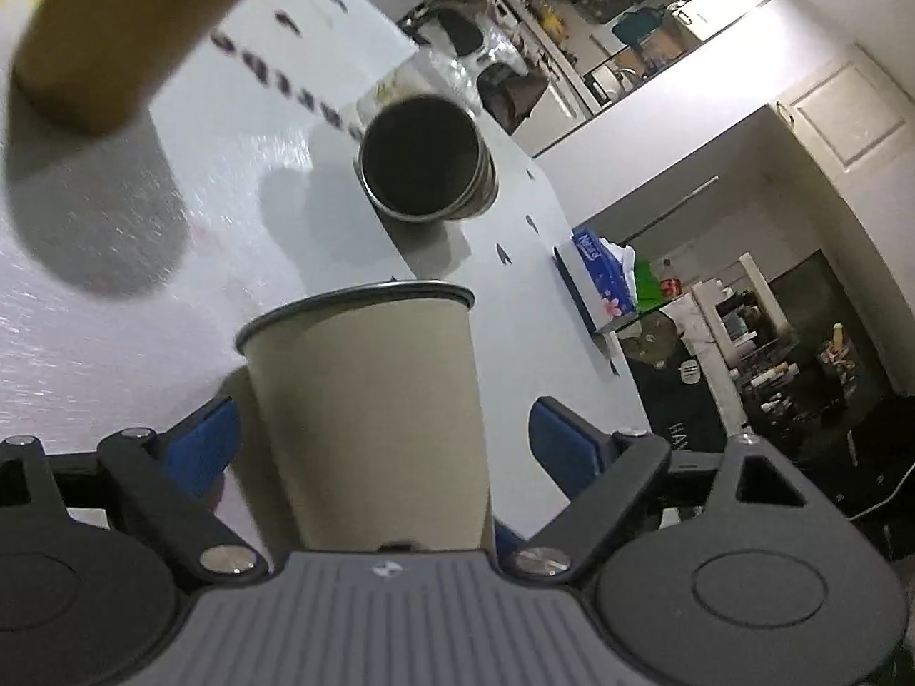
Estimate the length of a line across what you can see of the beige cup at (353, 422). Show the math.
True size ≈ 6.4 cm
Opposite edges: (266, 430), (481, 411)
Size in the image = sqrt((481 - 266)^2 + (430 - 411)^2) = 216 px
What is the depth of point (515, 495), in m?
0.287
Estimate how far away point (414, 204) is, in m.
0.341
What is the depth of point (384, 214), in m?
0.338
